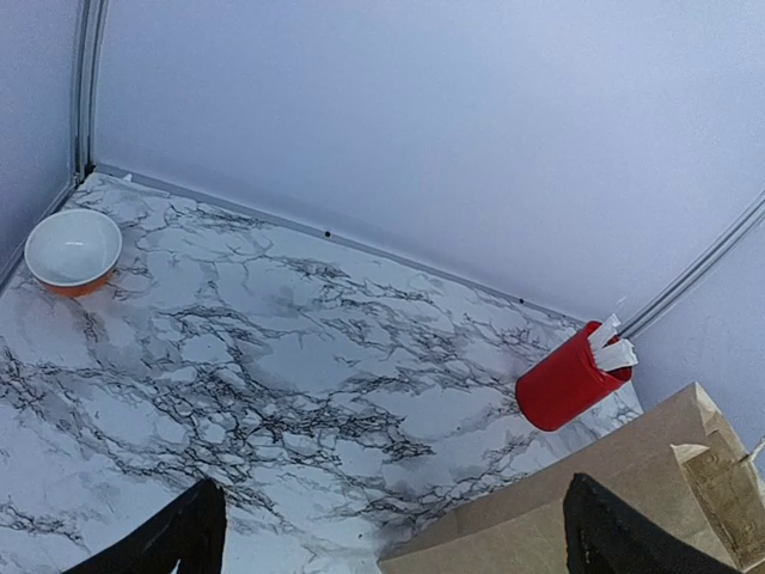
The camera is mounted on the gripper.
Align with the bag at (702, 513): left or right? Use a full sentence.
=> To bring the tool in line with the bag at (702, 513), nudge it right.
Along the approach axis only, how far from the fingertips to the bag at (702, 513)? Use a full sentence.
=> In the pointing direction, the distance still to close between the jaws and the bag at (702, 513) is 16 mm.
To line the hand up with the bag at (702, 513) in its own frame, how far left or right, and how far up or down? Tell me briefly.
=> Move 148 mm right and 63 mm down.
